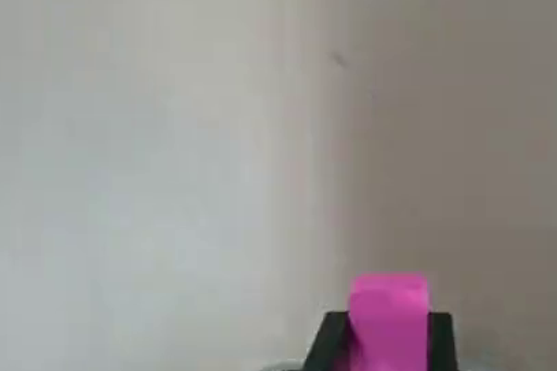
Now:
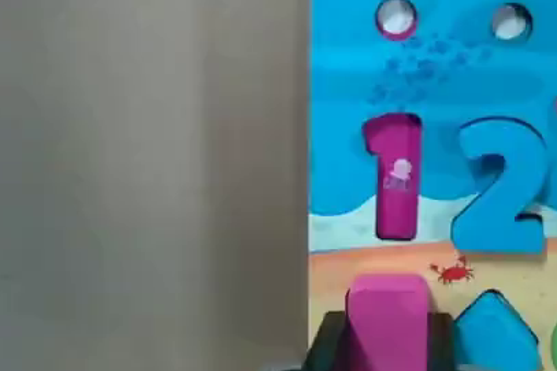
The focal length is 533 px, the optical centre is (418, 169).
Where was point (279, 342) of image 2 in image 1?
out of view
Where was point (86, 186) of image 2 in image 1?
out of view
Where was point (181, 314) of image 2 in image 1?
out of view
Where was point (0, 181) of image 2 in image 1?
out of view
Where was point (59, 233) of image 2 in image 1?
out of view
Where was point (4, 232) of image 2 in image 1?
out of view
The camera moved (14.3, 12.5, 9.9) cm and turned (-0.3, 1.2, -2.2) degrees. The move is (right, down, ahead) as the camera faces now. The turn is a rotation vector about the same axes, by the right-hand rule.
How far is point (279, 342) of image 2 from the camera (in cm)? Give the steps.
In image 1: out of view, so can't triangulate
Depth ≈ 18.0 cm
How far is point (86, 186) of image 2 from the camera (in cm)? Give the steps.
In image 1: out of view, so can't triangulate
Depth ≈ 17.1 cm
